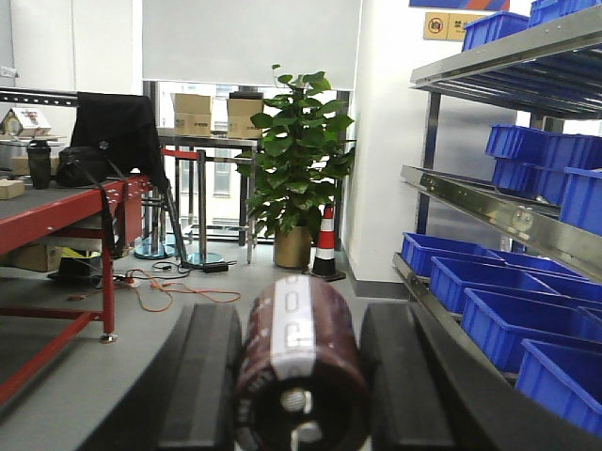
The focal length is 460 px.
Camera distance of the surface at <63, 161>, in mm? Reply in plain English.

The range from the camera to the surface at <63, 161> is 2047 mm.

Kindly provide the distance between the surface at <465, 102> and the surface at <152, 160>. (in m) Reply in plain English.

The estimated distance from the surface at <152, 160> to the surface at <465, 102> is 1.720 m.

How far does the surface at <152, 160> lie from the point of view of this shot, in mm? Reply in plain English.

Relative to the camera, the surface at <152, 160> sits at a depth of 2480 mm.

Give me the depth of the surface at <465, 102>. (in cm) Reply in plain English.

The distance between the lens and the surface at <465, 102> is 257.0 cm.

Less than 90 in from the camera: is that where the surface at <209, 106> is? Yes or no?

No

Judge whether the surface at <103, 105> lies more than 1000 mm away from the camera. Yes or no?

Yes

